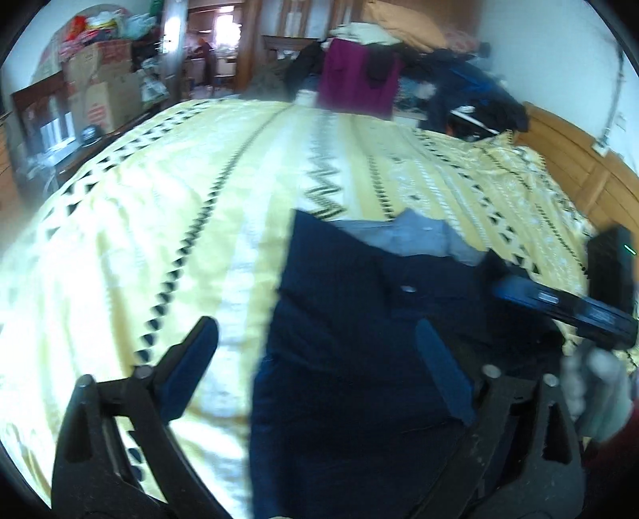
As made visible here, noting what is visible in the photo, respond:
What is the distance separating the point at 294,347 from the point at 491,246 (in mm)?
504

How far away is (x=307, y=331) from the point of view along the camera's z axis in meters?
0.259

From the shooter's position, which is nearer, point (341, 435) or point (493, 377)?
point (493, 377)

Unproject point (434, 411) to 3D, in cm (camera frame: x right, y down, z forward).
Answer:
(12.2, 16.4, 20.2)

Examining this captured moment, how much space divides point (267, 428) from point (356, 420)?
83 millimetres

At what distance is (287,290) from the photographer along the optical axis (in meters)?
0.297

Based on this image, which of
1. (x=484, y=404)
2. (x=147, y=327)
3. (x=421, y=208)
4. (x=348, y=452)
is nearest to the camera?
(x=484, y=404)

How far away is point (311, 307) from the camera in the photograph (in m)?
0.282

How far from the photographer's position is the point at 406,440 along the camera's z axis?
0.586 ft

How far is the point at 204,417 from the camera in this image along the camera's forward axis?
18.7 centimetres

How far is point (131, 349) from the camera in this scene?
212mm

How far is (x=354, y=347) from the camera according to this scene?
25.2 centimetres

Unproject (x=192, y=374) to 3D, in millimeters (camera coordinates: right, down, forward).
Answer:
(-48, 46, 78)

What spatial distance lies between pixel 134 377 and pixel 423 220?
50.8 centimetres

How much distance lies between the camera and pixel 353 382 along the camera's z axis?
222mm

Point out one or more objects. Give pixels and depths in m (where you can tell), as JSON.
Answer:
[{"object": "navy shirt", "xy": [352, 319], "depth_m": 0.276}, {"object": "grey collar", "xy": [419, 239], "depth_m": 0.424}, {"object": "yellow patterned bedspread", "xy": [159, 223]}, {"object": "wooden headboard", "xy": [578, 159]}]

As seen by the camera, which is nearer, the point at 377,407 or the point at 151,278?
the point at 377,407

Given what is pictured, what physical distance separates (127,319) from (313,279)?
0.254m
